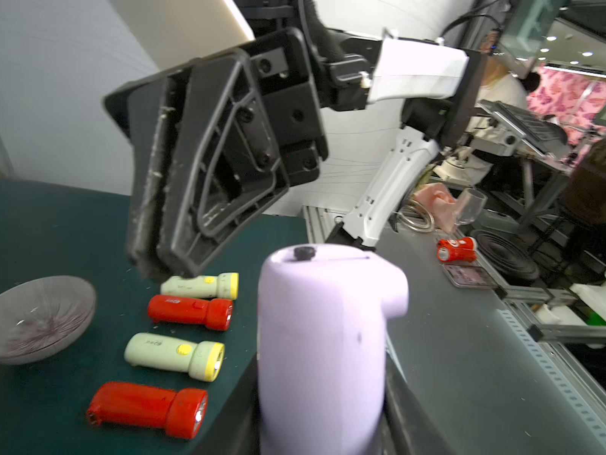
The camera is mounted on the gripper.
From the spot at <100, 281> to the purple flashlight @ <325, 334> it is 53.3 centimeters.
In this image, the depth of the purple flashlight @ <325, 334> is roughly 6.4 centimeters.
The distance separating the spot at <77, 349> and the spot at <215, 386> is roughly 19.5 centimeters.
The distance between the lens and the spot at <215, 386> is 37.3 centimeters.
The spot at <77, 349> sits 37.6 centimeters from the camera.
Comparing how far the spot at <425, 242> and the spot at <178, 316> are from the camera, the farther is the spot at <425, 242>.
